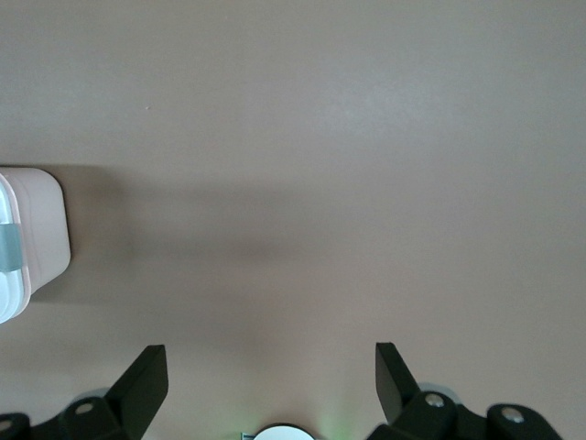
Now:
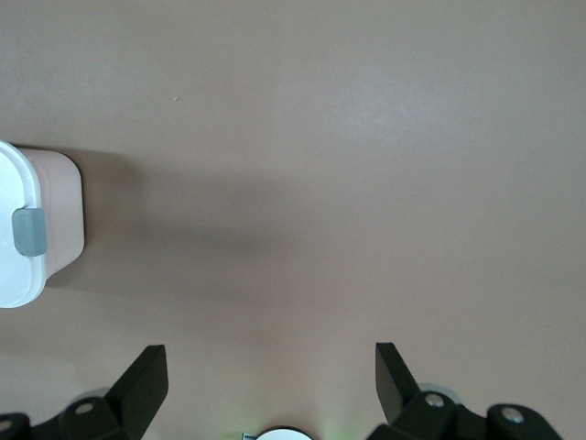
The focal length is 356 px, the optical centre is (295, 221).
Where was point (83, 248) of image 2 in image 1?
[70, 261]
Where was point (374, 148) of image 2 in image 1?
[345, 140]
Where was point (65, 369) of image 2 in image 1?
[63, 382]
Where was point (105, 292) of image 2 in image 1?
[96, 303]
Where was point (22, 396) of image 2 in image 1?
[23, 411]
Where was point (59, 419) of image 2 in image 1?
on the gripper
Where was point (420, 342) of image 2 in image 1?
[408, 330]
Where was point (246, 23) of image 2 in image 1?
[209, 28]
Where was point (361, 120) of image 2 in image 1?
[329, 114]
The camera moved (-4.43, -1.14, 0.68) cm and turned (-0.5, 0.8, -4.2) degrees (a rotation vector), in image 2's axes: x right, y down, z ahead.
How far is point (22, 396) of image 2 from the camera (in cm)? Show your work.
In image 1: (23, 411)
Lens distortion: small
Corrected for the turn = (23, 411) rotated by (0.5, -0.8, 4.2) degrees = (3, 388)
Shift in x = 3 − 22 = -19 px
Pixels from centre = 3 − 295 = -292 px
Depth = (focal length × move right − pixels from centre × move ahead) ÷ shift = (356 × (-4.43) − (-292) × 0.68) ÷ (-19) = (-1577.08 − (-198.56)) ÷ (-19) = -1378.52 ÷ (-19) = 72.6 cm
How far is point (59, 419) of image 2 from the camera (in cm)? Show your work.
In image 1: it moves with the camera, so can't triangulate
Depth by eye ≈ 10.1 cm
